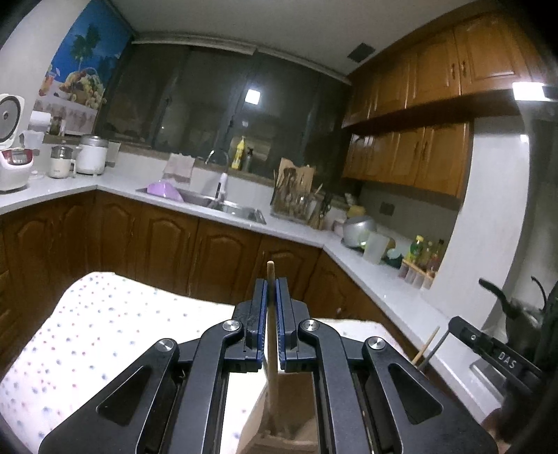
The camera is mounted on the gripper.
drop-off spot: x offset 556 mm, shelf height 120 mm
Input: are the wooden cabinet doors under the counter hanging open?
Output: no, they're closed
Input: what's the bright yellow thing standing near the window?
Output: a bottle
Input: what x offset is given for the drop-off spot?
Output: 556 mm
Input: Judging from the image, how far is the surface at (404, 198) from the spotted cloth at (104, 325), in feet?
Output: 5.6
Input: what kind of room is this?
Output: a kitchen
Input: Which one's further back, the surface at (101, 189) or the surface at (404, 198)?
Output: surface at (404, 198)
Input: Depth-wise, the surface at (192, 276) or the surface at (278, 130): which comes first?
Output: surface at (192, 276)
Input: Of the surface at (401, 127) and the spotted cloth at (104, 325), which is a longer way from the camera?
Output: surface at (401, 127)
